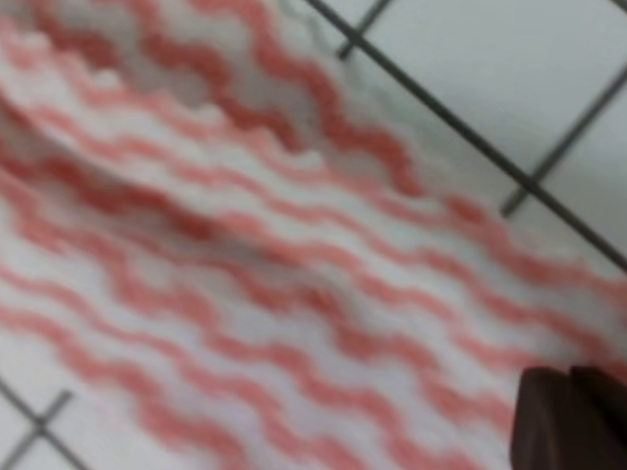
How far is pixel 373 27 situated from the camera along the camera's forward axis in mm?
150

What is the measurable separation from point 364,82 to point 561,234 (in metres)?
0.05

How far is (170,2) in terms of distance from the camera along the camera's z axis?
0.15 meters

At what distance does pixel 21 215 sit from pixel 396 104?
0.09m

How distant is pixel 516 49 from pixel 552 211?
0.118 ft

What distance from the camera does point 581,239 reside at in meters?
0.14

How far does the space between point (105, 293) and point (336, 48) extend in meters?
0.08

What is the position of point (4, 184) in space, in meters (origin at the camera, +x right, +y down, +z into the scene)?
(-0.073, -0.012, 0.156)

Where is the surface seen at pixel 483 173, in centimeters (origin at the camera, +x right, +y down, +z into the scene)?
(3.7, -1.3, 14.7)

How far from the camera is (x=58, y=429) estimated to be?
15.9 cm

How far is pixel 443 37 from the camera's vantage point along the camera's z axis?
0.488 ft

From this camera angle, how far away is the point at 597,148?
0.14 m

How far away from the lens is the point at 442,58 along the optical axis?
148mm

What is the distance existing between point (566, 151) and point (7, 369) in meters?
0.14

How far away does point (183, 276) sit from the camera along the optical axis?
15.4 cm

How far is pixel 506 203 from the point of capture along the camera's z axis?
14.7 cm

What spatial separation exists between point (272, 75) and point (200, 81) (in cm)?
1.7

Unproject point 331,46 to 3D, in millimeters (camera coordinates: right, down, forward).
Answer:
(4, -43, 151)
